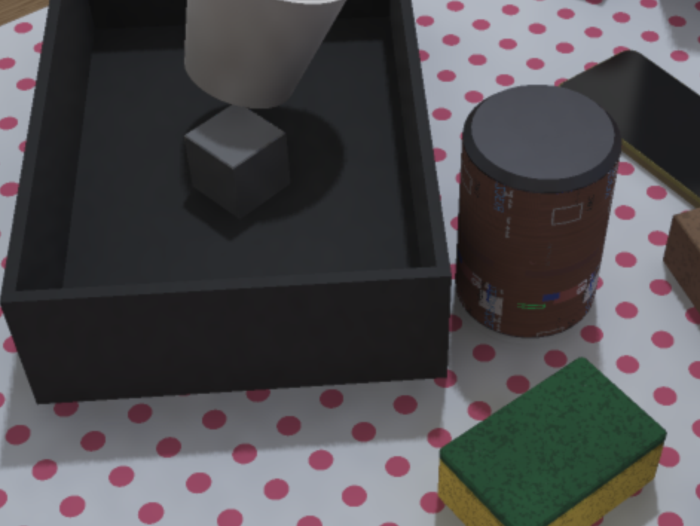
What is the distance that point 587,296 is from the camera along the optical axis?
625 mm

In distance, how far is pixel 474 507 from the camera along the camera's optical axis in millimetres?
540

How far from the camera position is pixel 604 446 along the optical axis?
0.54 m

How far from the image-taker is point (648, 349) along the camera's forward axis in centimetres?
62.7

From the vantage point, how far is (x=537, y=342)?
63.2cm

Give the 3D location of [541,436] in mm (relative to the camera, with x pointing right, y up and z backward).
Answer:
(85, -77, -547)

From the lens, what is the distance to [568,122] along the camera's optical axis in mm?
580

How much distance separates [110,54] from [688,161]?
0.36 metres

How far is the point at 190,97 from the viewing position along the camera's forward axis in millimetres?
766

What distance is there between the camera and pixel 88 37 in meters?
0.79

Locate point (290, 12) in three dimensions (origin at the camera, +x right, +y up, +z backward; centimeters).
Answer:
(-3.0, 12.8, -65.0)

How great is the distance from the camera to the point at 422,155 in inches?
24.37

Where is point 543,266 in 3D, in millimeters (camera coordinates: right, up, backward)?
(92, -2, -590)
